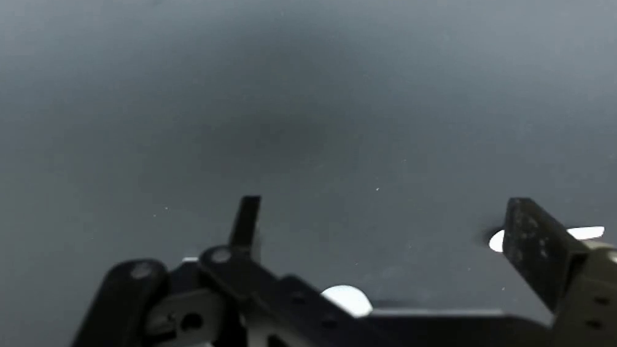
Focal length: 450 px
- Give me the depth of point (399, 194). Use cm.
- Point (399, 194) sits about 49.9cm away.
- Checking: how far is point (391, 25) from my camera right now (cm)?
- About 43.3cm from the camera.
- What is the distance between point (480, 138) and point (75, 45), measured point to point (cm)?
- It's about 41.4cm.
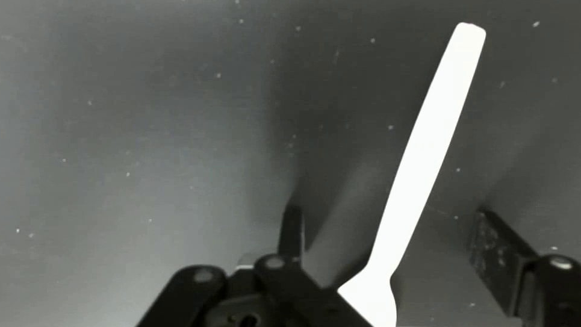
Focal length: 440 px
- Give me the depth of the white spoon at pixel (429, 140). Use cm.
- The white spoon at pixel (429, 140) sits about 15.1cm away.
- Checking: how far is point (402, 204) from my camera right now (cm)?
- About 16.0cm from the camera.
- What is the distance between the white spoon at pixel (429, 140) and point (181, 283), measured point to point (cm)?
- It's about 9.4cm.
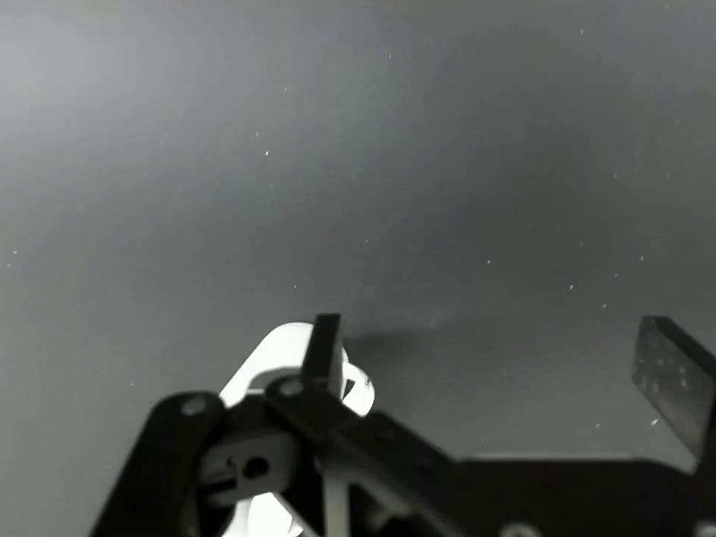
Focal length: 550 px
- Give me the depth of the cup at pixel (275, 353). Use cm.
- The cup at pixel (275, 353) sits about 37.4cm away.
- Checking: how far is point (52, 506) from my camera right now (cm)?
- About 56.9cm from the camera.
- What is the distance between point (179, 476) and point (214, 42), measured point to point (cm)?
- It's about 30.0cm.
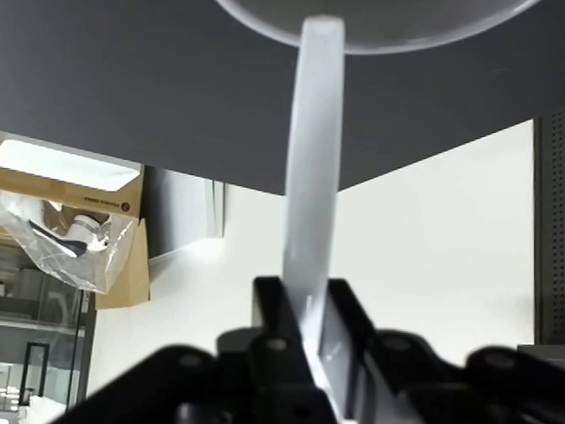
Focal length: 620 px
- Give me the depth of point (178, 43). Use cm.
- Point (178, 43) sits about 42.8cm away.
- Checking: how far is the white spoon at pixel (314, 155) from my camera right now (cm)?
- About 15.4cm from the camera.
- What is the distance between the white spoon at pixel (314, 155) and point (129, 202), measured point to point (cm)?
- It's about 187.1cm.
